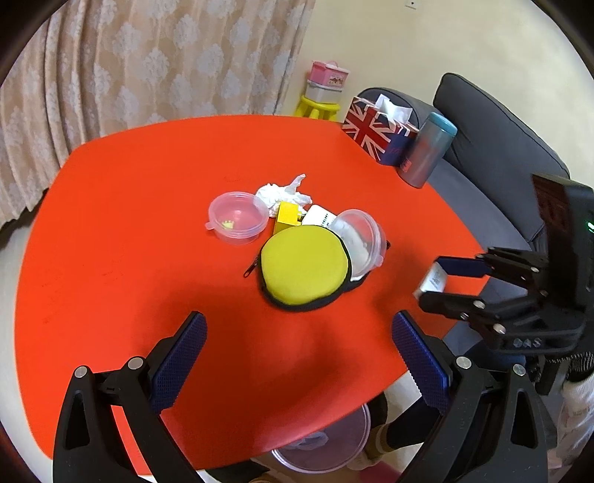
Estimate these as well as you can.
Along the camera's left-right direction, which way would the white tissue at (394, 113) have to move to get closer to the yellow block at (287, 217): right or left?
left
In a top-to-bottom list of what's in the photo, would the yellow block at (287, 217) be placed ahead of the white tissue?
no
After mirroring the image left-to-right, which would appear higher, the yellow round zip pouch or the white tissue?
the white tissue
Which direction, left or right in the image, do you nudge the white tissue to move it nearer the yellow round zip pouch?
left
